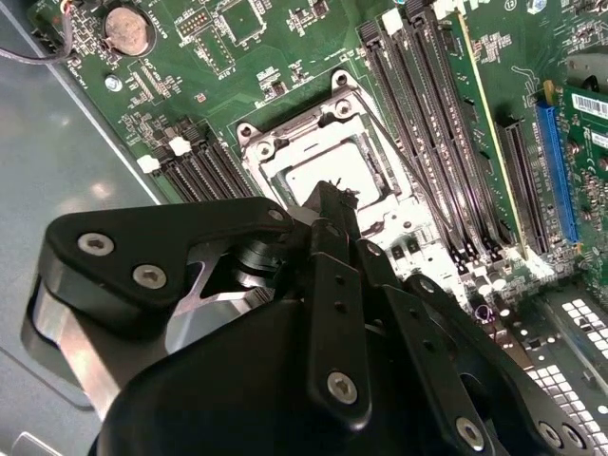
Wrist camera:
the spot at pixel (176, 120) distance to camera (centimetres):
19.7
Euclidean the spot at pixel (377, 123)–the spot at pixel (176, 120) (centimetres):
10.4
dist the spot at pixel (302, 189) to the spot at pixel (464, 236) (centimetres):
10.2
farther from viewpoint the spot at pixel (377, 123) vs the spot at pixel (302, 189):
spot at pixel (302, 189)
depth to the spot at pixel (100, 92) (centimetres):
19.1
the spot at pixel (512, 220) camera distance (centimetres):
19.5
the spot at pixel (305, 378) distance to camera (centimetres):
6.7
